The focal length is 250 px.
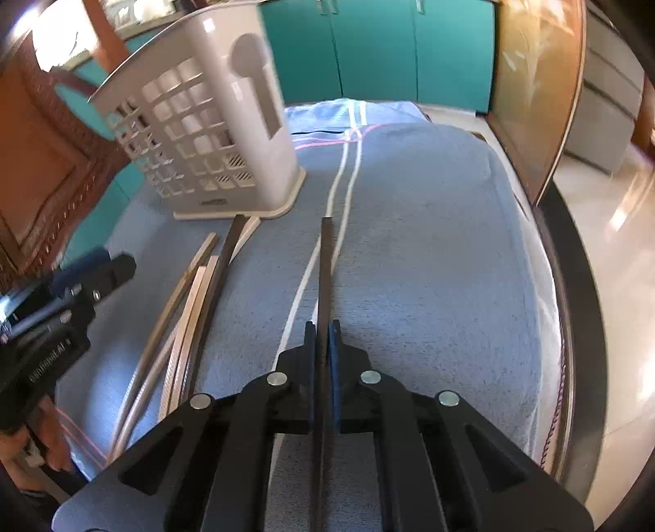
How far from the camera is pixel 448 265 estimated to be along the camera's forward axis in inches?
5.23

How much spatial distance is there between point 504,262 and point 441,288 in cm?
4.7

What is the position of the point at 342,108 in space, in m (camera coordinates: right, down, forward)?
(0.020, -0.170, 0.233)

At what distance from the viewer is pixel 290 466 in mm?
91

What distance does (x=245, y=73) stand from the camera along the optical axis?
10.8cm

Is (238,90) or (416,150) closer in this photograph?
(238,90)

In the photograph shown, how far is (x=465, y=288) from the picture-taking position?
0.404 ft

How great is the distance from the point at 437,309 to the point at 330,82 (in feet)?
4.803

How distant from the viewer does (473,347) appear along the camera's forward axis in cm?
10.5

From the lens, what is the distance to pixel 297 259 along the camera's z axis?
0.160 meters

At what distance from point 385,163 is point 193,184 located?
15.4 centimetres

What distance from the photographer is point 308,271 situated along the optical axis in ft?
0.503

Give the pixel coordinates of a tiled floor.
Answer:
[614, 228]

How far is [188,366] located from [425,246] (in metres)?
0.158

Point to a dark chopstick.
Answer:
[326, 266]

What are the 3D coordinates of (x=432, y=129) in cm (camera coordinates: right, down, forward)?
(9.2, -11.6, 17.8)

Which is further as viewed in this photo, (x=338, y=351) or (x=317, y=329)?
(x=317, y=329)

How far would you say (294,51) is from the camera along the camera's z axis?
994mm

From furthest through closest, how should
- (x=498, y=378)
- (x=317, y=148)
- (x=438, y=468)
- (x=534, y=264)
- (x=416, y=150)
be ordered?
(x=317, y=148) → (x=416, y=150) → (x=534, y=264) → (x=498, y=378) → (x=438, y=468)
